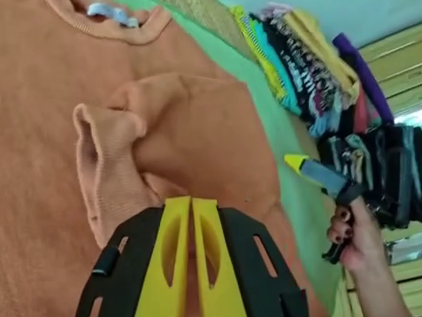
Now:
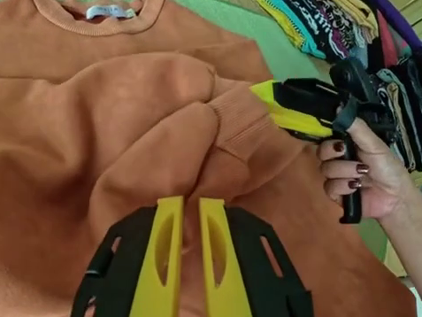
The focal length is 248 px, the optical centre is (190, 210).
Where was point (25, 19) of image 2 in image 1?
out of view
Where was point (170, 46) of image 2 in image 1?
[164, 67]
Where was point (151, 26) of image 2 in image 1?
[151, 41]
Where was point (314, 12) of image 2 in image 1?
[302, 70]
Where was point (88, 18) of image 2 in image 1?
[88, 13]
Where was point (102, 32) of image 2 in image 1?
[99, 32]
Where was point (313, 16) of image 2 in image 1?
[300, 73]
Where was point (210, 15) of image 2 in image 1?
[206, 48]
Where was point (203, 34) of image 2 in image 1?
[198, 66]
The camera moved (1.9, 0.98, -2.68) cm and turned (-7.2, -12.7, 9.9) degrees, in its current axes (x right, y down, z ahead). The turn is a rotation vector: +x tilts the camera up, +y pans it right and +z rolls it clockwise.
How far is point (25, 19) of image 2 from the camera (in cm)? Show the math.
Match in image 1: out of view, so can't triangulate
Depth ~ 16.9 cm
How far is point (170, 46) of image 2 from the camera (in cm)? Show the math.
Match in image 1: (164, 67)
Lens distortion: too large to triangulate
Depth ~ 26.1 cm
